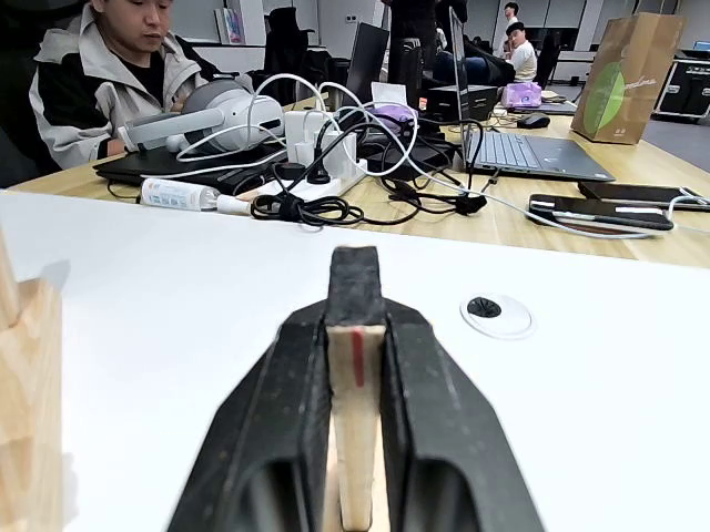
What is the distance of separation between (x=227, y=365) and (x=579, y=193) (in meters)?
0.59

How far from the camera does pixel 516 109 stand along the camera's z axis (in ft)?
4.11

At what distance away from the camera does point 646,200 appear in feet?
1.61

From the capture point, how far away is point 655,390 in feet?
0.71

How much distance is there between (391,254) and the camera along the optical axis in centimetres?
35.6

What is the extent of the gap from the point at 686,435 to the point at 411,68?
1022 millimetres

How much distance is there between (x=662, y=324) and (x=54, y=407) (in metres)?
0.43

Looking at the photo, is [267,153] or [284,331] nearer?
[284,331]

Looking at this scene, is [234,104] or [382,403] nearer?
[382,403]

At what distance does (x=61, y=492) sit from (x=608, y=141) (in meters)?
1.16

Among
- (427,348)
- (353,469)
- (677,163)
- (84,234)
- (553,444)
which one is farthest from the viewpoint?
(677,163)

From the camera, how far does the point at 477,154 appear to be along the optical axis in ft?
2.19

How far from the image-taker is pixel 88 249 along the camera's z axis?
0.36 metres

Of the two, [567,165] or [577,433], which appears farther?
[567,165]

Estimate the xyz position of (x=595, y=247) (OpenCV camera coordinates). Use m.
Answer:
(0.277, -0.044, 0.388)

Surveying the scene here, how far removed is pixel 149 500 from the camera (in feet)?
0.53

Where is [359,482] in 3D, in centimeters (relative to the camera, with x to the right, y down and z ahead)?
(0.2, 6.7, 11.5)

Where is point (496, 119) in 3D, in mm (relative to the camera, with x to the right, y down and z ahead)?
(480, -565, 1142)

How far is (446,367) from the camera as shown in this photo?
0.07 meters

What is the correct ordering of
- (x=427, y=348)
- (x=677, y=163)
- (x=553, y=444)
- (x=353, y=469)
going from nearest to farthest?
1. (x=427, y=348)
2. (x=353, y=469)
3. (x=553, y=444)
4. (x=677, y=163)

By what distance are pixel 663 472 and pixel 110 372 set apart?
329mm

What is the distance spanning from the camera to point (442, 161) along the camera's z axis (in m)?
0.65

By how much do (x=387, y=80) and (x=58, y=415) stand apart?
1.05 metres
